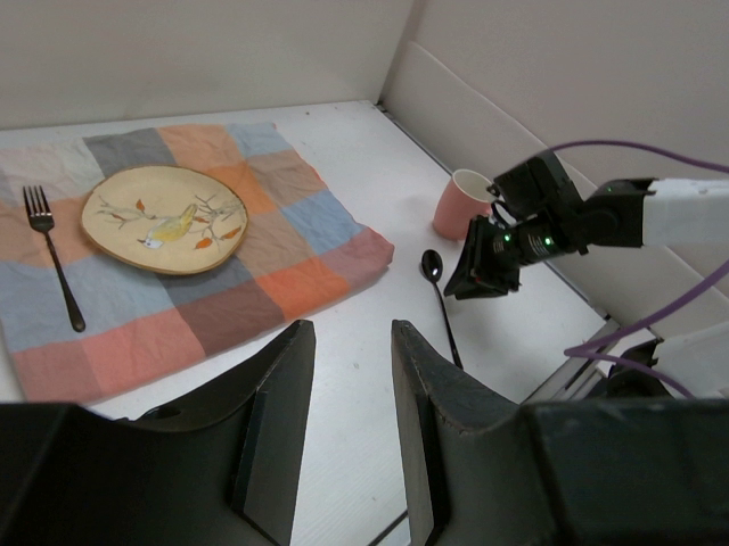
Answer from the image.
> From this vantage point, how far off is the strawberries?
no strawberries in this image
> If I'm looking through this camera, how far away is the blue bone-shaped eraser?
no blue bone-shaped eraser in view
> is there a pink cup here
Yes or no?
yes
